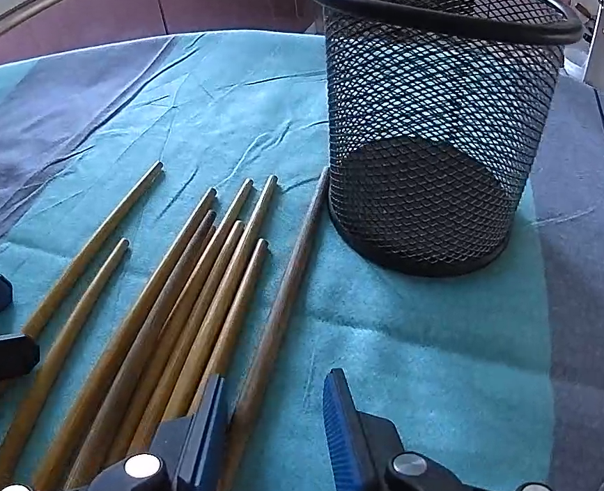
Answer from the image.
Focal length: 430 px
### Please tell me the depth of pixel 388,174 as seen from the camera. I need it in mm. Return JSON.
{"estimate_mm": 135}

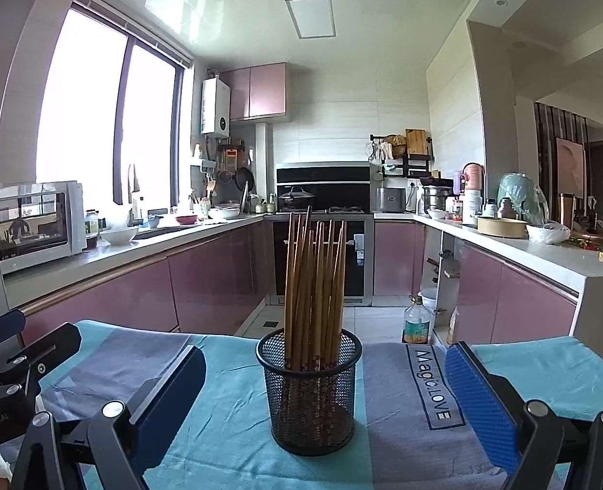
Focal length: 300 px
### Please tell me the depth of pixel 264,460 as seen from the camera. I need it in mm. Return JSON.
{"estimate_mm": 209}

